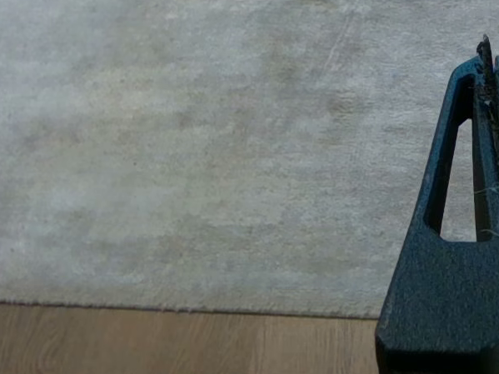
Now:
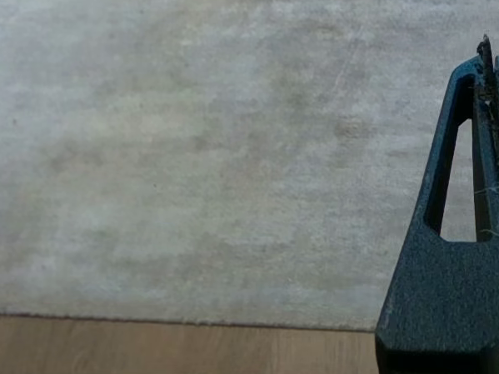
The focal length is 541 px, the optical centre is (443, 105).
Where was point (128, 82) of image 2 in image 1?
[109, 56]
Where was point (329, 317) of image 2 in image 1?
[319, 303]
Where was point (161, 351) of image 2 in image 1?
[137, 339]
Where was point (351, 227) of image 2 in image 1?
[344, 207]
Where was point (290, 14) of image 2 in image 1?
out of view
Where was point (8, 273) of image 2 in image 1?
out of view
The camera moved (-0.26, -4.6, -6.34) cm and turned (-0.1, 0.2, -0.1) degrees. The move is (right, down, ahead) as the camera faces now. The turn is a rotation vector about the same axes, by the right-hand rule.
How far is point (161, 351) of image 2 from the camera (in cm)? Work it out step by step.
Match in image 1: (137, 339)
Lens distortion: small
Corrected for the turn = (137, 339) rotated by (0.1, -0.2, 0.1) degrees = (134, 338)
Disparity in x = 134 − 161 = -27 px
Pixels from centre = 134 − 443 = -309 px
Depth = (focal length × move right − pixels from centre × move ahead) ÷ disparity = (541 × (-0.26) − (-309) × (-6.34)) ÷ (-27) = (-140.66 − 1959.06) ÷ (-27) = -2099.72 ÷ (-27) = 77.8 cm
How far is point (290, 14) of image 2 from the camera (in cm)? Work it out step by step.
Match in image 1: out of view, so can't triangulate
Estimated depth ≈ 110.9 cm
